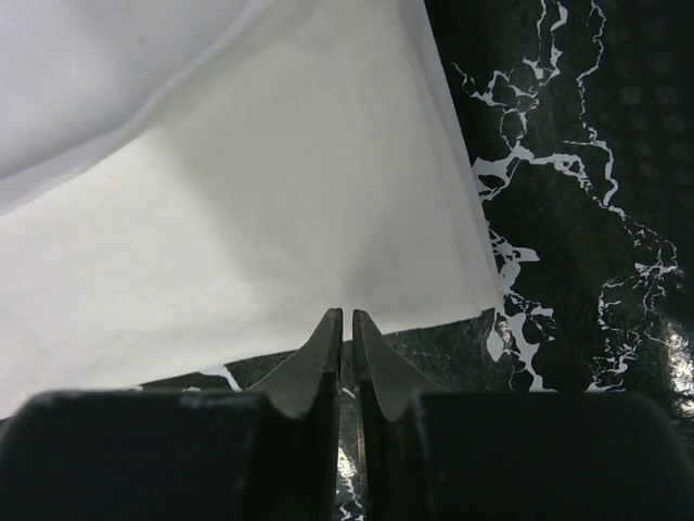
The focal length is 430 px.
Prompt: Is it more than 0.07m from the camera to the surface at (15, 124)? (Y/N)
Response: Y

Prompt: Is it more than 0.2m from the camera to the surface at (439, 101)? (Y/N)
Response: N

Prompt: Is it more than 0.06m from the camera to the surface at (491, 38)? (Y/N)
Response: Y

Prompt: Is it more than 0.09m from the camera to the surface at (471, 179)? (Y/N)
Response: Y

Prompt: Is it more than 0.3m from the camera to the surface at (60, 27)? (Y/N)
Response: N

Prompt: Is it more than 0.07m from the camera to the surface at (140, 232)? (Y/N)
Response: Y

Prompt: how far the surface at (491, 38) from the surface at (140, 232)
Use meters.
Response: 0.131

